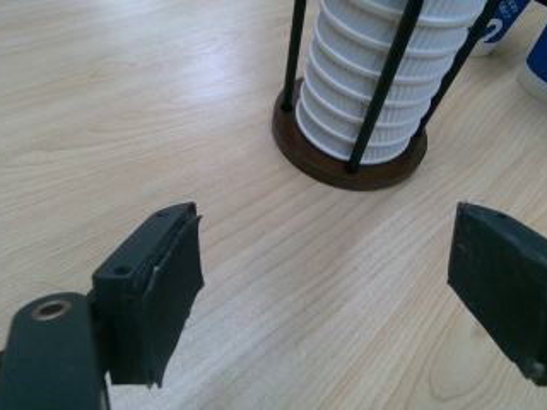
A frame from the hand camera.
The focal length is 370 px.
How far away does the spot at pixel [209, 233] sit from the point where this was shot?
=> 20.1 cm
Camera distance of the spot at pixel [200, 210]?
=> 20.9 cm
The spot at pixel [253, 185]: less than 10 cm from camera? (yes/no)
=> no
By what amount is the spot at pixel [47, 87] deeper than the spot at pixel [194, 369]?
=> 9.3 cm
Which object lies further away from the lens, the spot at pixel [412, 335] or the spot at pixel [122, 373]?
=> the spot at pixel [412, 335]
